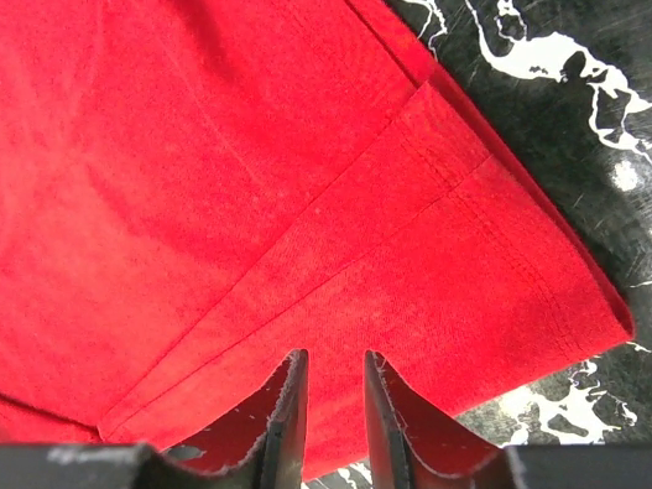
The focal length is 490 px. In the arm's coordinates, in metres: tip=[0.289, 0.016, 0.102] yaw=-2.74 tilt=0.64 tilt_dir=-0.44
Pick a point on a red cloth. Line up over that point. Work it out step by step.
Red cloth: at (196, 187)
Where the gripper would land: (422, 270)
Error right in the picture ≈ -0.127 m
Error up in the picture ≈ 0.029 m
Picture right, in the arm's axes = (cos(yaw), sin(yaw)) = (cos(-2.74), sin(-2.74)) = (-0.920, -0.391)
Picture up, in the arm's axes = (-sin(yaw), cos(yaw)) = (0.391, -0.920)
Move = error right × picture right + error up × picture up = -0.127 × (-0.920, -0.391) + 0.029 × (0.391, -0.920) = (0.128, 0.023) m
Goal = tip + move = (0.289, 0.016) + (0.128, 0.023) = (0.417, 0.039) m
Length of the move = √(0.128² + 0.023²) = 0.130 m
Lined up to begin with (within 0.02 m)? 0.130 ≥ 0.02, so no
